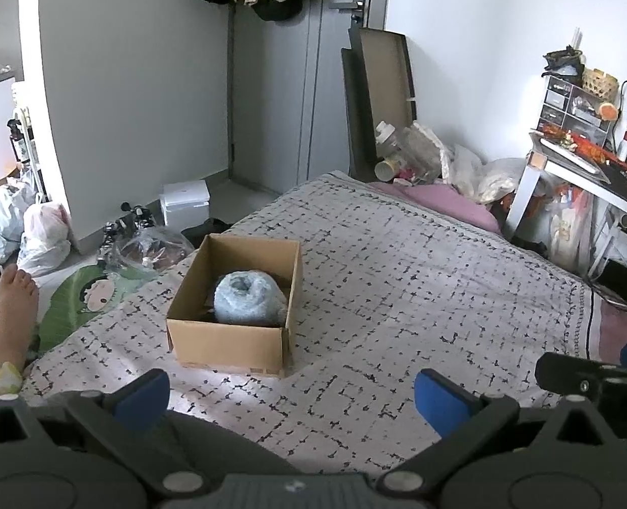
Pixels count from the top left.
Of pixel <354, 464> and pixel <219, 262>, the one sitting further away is pixel <219, 262>.
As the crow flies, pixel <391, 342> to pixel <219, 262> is 30.0 cm.
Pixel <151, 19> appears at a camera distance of 116.8 cm.
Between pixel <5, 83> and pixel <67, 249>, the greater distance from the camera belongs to pixel <5, 83>.
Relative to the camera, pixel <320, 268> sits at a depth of 67.5 cm.
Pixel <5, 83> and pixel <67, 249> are 136.2 cm apart.
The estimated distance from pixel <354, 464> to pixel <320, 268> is 37.1 cm.
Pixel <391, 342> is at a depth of 52.6 cm.
